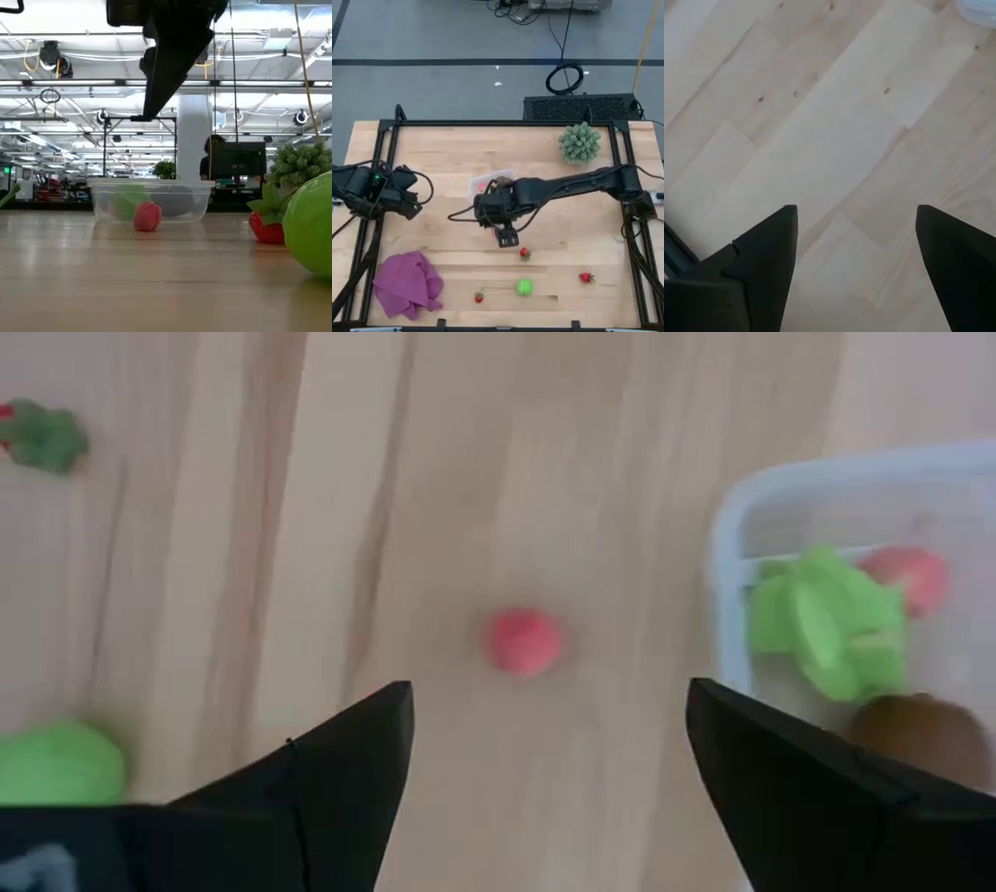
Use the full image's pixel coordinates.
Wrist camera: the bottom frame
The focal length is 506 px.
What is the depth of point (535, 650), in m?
0.207
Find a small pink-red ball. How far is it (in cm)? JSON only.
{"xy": [519, 641], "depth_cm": 20.6}
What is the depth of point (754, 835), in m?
0.081
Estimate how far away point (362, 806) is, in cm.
7.8
